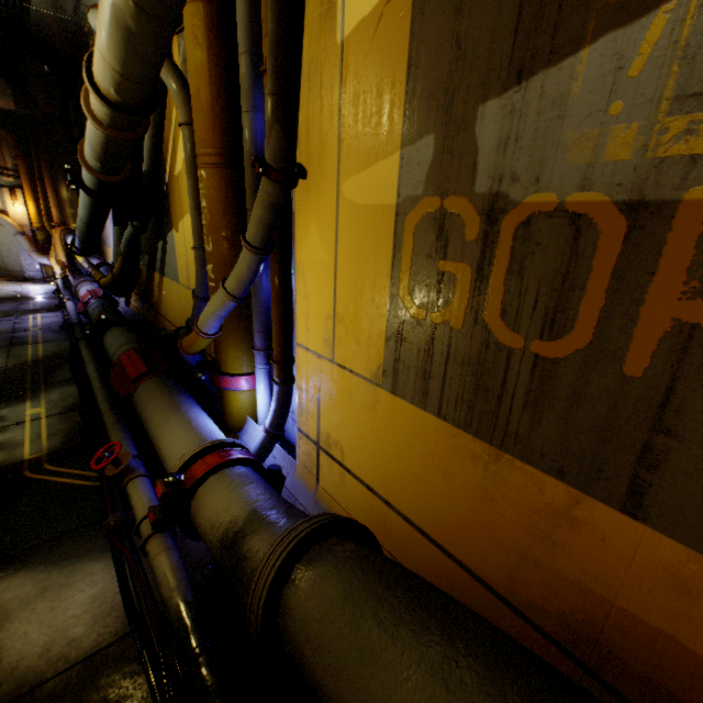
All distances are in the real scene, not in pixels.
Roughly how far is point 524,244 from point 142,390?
5.51 m

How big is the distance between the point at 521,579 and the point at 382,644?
3.79 ft

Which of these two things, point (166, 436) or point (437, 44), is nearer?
point (437, 44)

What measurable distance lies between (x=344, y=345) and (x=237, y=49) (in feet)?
11.7

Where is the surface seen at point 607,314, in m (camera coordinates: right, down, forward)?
(1.16, -0.17, 1.59)

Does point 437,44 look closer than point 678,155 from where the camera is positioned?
No

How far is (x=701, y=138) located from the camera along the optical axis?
1276 mm

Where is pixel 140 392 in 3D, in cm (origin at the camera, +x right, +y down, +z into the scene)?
(-321, 63, 534)

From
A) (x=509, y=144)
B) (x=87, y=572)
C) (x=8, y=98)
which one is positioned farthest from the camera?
(x=8, y=98)

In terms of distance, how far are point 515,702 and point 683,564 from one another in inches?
39.0

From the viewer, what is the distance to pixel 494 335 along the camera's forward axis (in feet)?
6.66

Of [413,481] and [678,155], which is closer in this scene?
[678,155]

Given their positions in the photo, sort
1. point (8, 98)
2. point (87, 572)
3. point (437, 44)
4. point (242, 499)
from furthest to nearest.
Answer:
point (8, 98) → point (87, 572) → point (242, 499) → point (437, 44)

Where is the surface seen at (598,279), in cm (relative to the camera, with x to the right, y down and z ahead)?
(112, -33, 160)

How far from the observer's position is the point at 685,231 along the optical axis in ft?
4.43

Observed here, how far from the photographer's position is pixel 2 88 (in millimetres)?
12391

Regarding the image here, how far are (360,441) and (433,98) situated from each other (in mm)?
2617

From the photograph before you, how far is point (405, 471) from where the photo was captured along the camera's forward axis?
9.32 ft

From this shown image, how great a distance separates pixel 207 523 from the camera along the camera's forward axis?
3121 millimetres

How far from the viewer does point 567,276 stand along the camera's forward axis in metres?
1.69

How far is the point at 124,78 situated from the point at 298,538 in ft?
13.5

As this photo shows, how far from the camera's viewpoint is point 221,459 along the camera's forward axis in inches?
141

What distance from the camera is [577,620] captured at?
1.97 metres
